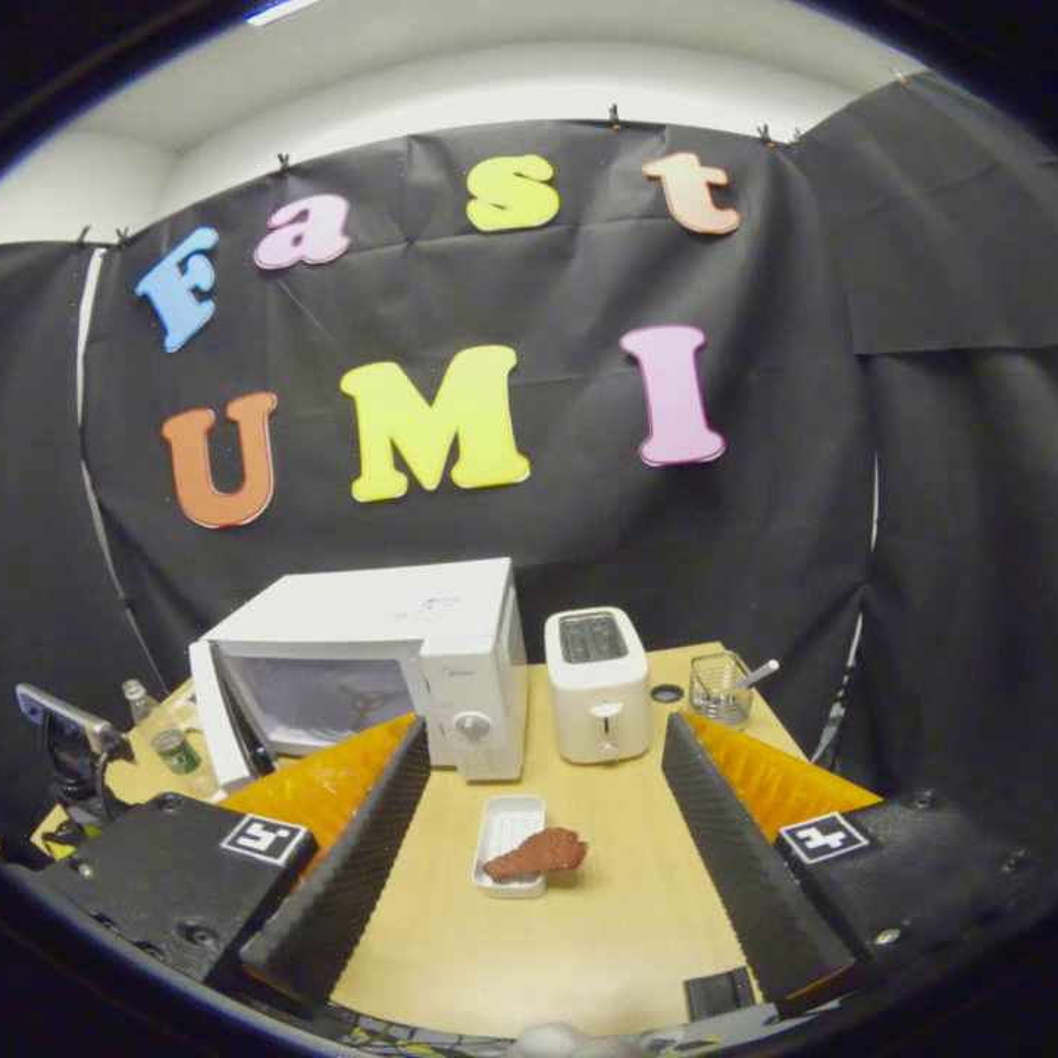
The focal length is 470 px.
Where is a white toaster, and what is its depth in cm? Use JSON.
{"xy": [598, 684], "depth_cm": 51.9}
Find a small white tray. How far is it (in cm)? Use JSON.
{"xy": [507, 826], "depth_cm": 43.7}
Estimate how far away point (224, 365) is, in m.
0.807
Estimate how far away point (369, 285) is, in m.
0.794
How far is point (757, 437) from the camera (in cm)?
82.5
